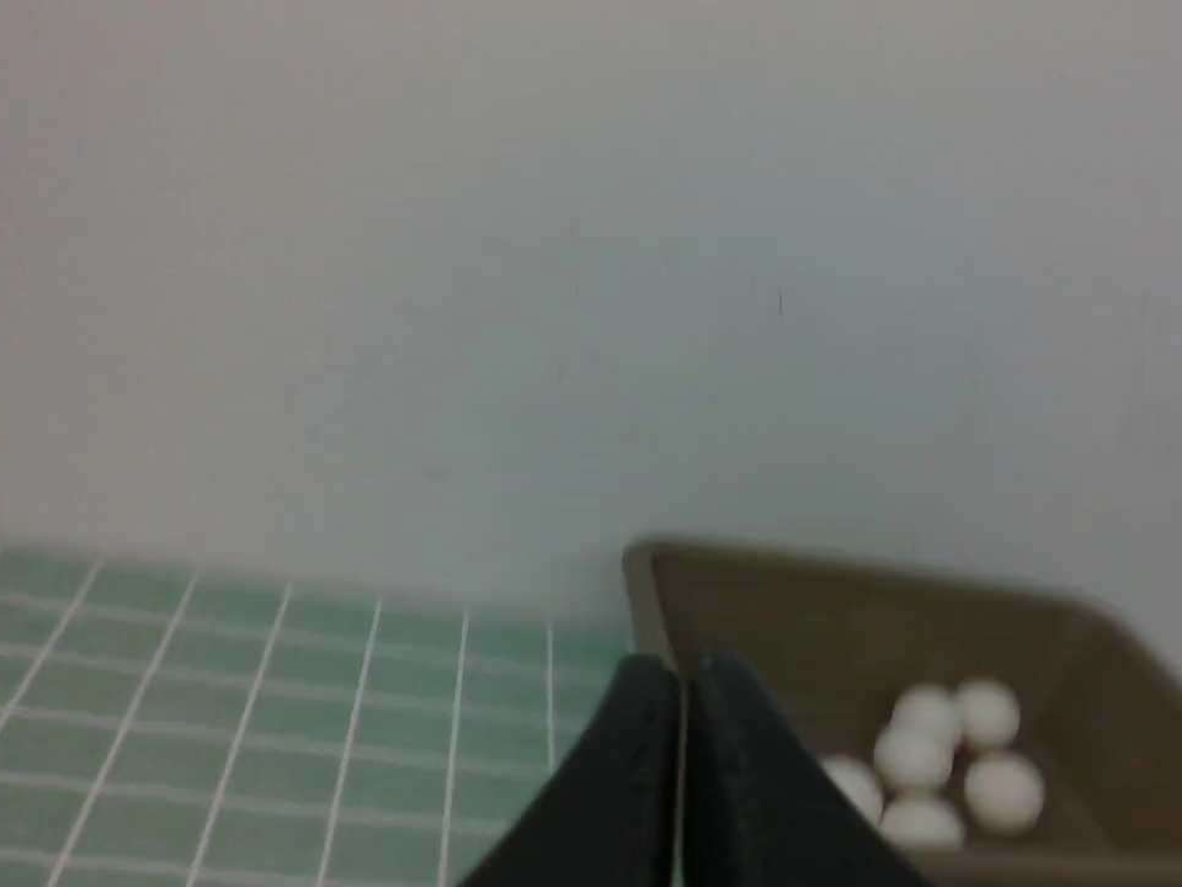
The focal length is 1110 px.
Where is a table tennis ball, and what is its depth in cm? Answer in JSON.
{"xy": [1006, 792], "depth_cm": 46.3}
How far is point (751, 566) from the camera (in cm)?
47.1
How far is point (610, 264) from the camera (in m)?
0.457
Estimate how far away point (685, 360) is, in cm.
48.3
